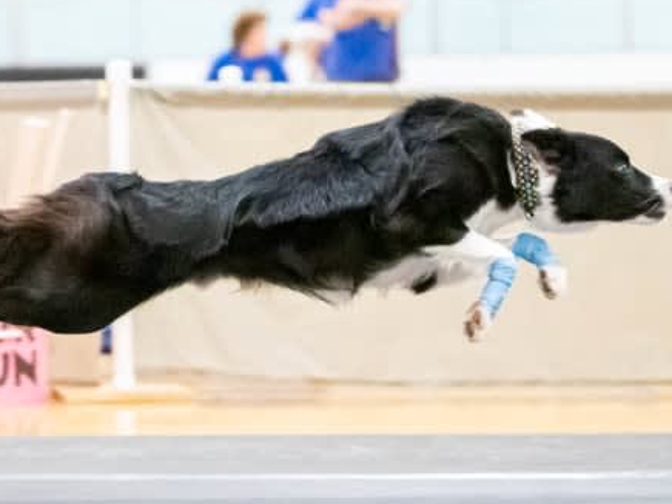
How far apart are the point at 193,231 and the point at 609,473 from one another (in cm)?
233

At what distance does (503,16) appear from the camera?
2259cm

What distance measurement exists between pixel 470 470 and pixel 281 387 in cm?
456

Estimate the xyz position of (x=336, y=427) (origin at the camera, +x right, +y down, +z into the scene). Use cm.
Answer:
(0, 70, 1334)

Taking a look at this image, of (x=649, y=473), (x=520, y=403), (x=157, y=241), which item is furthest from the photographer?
(x=520, y=403)

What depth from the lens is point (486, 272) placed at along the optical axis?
29.3 ft

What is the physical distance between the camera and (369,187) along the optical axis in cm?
887

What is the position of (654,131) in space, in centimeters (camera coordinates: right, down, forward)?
(145, -55, 1527)

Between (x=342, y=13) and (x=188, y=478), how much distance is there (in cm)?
593

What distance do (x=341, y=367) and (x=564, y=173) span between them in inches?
236

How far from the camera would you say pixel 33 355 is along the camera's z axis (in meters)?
14.9

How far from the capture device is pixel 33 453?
11.8m

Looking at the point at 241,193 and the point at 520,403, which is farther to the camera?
the point at 520,403

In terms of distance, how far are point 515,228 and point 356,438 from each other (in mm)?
1506

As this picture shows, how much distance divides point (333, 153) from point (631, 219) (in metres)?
1.07

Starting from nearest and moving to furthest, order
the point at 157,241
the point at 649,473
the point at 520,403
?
the point at 157,241 < the point at 649,473 < the point at 520,403

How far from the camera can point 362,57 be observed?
16.5 m

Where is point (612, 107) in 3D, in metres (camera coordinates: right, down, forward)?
(1.26, -0.66, 15.24)

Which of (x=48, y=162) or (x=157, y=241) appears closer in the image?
(x=157, y=241)

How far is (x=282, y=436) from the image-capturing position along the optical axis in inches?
499

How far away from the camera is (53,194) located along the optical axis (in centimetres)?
904

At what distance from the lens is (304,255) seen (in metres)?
9.01

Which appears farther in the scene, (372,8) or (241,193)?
(372,8)
